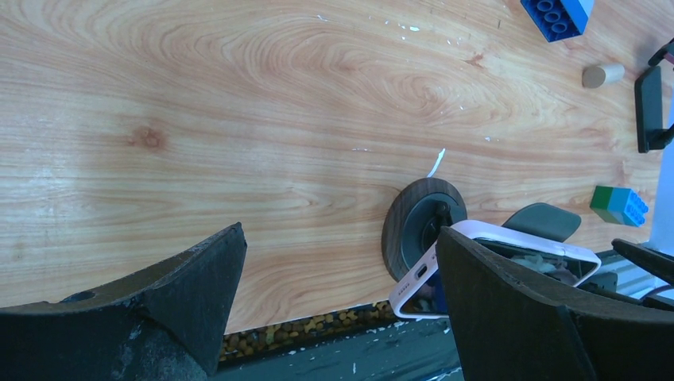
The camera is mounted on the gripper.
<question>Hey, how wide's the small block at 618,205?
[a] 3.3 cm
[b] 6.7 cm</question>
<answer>b</answer>
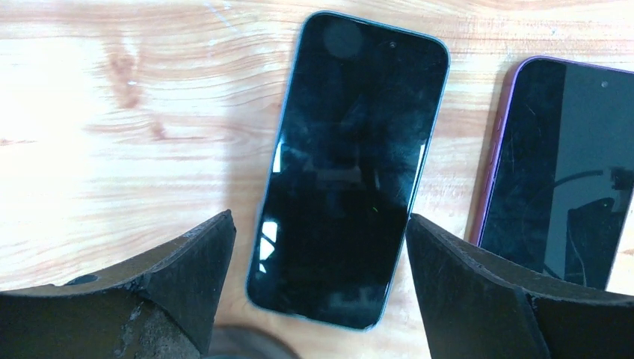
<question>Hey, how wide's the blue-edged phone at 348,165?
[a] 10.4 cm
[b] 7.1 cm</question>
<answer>b</answer>
